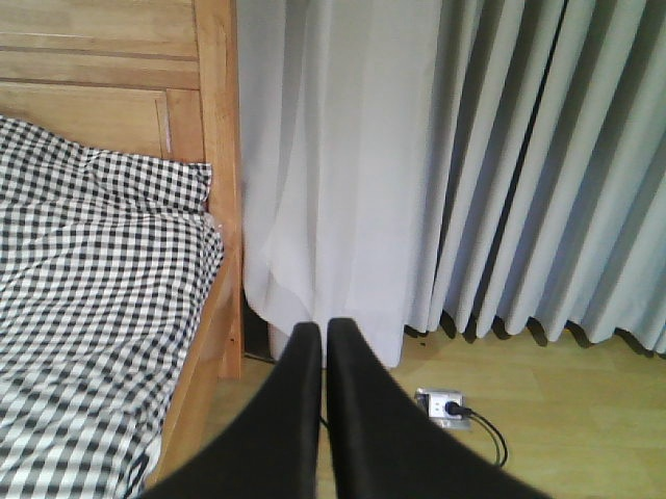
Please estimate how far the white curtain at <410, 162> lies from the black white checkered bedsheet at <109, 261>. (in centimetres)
64.0 centimeters.
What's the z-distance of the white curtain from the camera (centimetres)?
112.8 centimeters.
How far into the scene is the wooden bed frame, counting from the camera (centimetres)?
96.3 centimeters.
